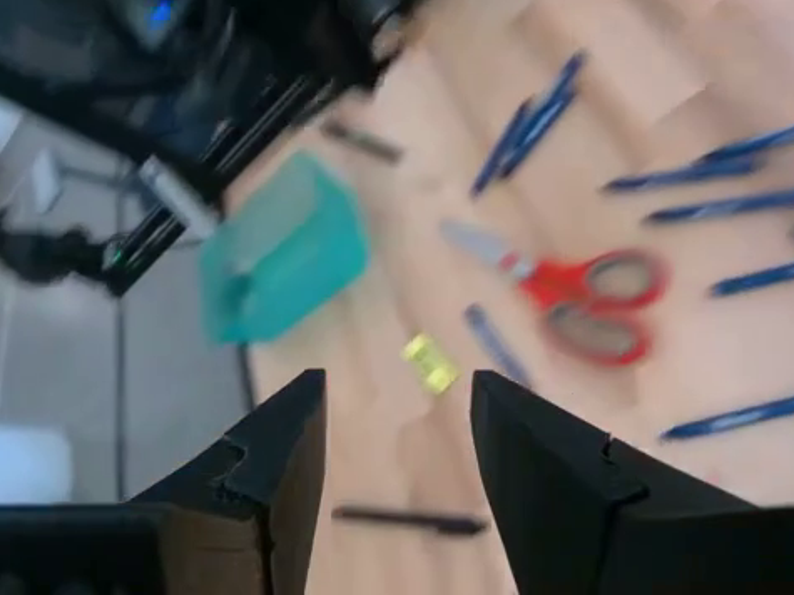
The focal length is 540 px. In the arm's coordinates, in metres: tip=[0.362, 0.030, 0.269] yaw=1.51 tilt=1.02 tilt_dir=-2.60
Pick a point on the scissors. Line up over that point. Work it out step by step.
Scissors: pixel (585, 293)
Spot straight below the gripper: (712, 483)
Error right in the image: about -0.044 m
Error up in the image: about 0.123 m
Image right, in the arm's axes = (cos(yaw), sin(yaw)) = (cos(1.51), sin(1.51)) = (0.061, 0.998)
Image up, in the arm's axes = (-sin(yaw), cos(yaw)) = (-0.998, 0.061)
Move = error right * image right + error up * image up = -0.044 * (0.061, 0.998) + 0.123 * (-0.998, 0.061) = (-0.125, -0.036) m
Target = tip + move = (0.362, 0.030) + (-0.125, -0.036) = (0.237, -0.006) m
Length of the move = sqrt((-0.125)^2 + (-0.036)^2) = 0.130 m
Lined up already (within 0.02 m)? 0.130 >= 0.02, so no
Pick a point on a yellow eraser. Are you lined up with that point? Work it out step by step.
Yellow eraser: pixel (422, 353)
Spot straight below the gripper: (712, 483)
Error right in the image: about -0.177 m
Error up in the image: about 0.109 m
Image right, in the arm's axes = (cos(yaw), sin(yaw)) = (cos(1.51), sin(1.51)) = (0.061, 0.998)
Image up, in the arm's axes = (-sin(yaw), cos(yaw)) = (-0.998, 0.061)
Move = error right * image right + error up * image up = -0.177 * (0.061, 0.998) + 0.109 * (-0.998, 0.061) = (-0.120, -0.170) m
Target = tip + move = (0.362, 0.030) + (-0.120, -0.170) = (0.242, -0.140) m
Length of the move = sqrt((-0.120)^2 + (-0.170)^2) = 0.208 m
Lined up (within 0.02 m)? 0.208 >= 0.02, so no
